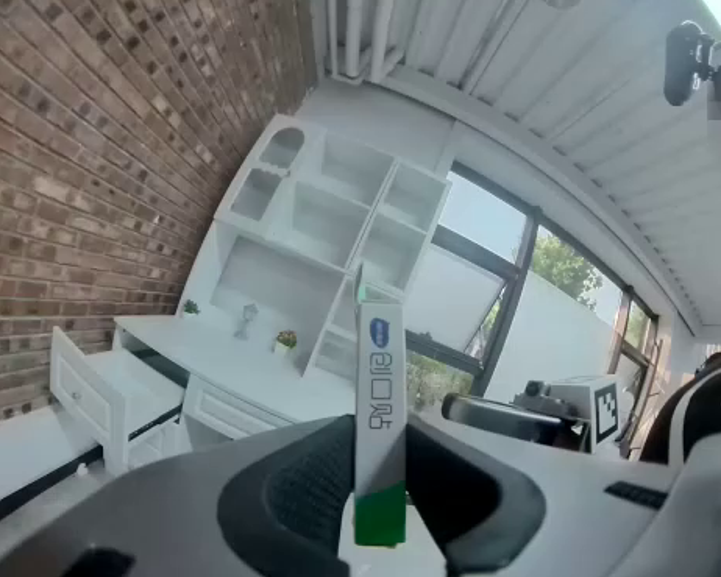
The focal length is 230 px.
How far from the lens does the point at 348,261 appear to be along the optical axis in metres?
1.046

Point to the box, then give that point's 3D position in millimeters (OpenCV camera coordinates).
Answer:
[378,400], at (7, 47, 92)

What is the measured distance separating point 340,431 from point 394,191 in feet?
4.606

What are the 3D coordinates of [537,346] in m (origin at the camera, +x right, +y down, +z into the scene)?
(1.564, 0.504, 1.722)

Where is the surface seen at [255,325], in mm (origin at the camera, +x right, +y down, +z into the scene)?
(-583, 197, 1236)

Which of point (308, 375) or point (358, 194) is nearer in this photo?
point (308, 375)

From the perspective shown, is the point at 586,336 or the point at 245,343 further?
the point at 586,336

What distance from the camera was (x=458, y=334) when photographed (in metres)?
1.785

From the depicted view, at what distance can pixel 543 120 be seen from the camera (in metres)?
1.294

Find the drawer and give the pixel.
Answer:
[105, 390]

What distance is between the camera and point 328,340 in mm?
1175

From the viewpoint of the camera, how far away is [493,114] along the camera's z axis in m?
1.444

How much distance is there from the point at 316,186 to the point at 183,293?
819 millimetres

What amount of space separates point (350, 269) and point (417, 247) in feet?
1.145

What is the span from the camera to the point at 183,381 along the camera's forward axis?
648mm

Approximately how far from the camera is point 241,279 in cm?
128.9

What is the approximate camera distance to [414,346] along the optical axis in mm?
1695

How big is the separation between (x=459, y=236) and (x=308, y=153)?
1.259 meters

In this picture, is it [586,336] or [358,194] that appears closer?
[358,194]
